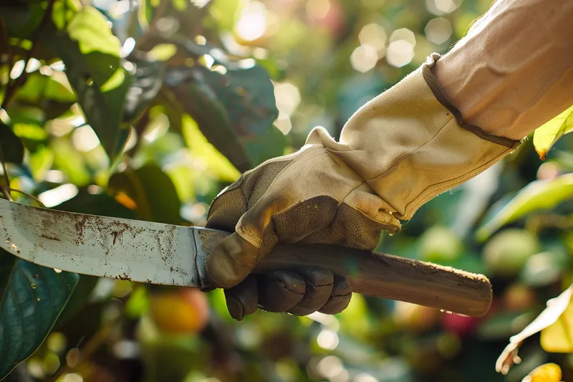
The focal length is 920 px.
1. What's the ripe fruit seen at 180,311's width? Roughly is fine. Reply in plain English.
About 75 millimeters across.
2. width of the glove cuff? Roughly is fine. Reply in plain English.
It measures about 128 millimeters.
3. Is the work glove seen at 344,193 small enough across to fit a 170 millimeters opening?
Yes
4. How wide must the gripper open to fit around the green fruit seen at 509,251? Roughly is fine. Reply in plain English.
The green fruit seen at 509,251: about 78 millimeters.
5. The wooden handle seen at 390,277 width? Roughly is fine. Reply in plain English.
33 millimeters, roughly.
